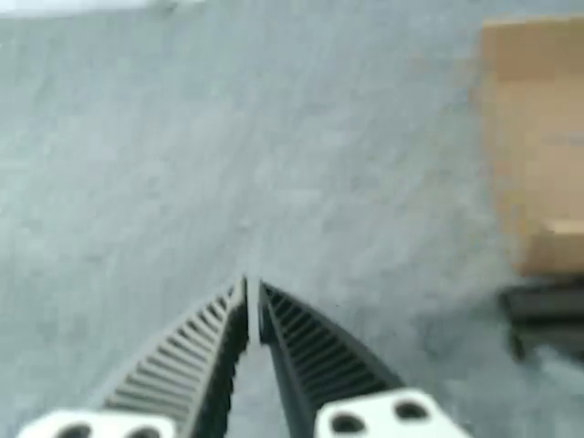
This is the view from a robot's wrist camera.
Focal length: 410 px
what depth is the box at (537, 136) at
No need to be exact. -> 23 centimeters
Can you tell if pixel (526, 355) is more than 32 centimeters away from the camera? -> no
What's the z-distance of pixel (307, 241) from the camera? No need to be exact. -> 22 centimeters
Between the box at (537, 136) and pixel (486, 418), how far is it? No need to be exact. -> 15 centimeters
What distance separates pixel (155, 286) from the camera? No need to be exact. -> 22 centimeters
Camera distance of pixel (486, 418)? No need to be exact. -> 16 centimeters
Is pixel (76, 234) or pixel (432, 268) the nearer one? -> pixel (432, 268)
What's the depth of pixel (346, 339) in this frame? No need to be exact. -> 9 centimeters
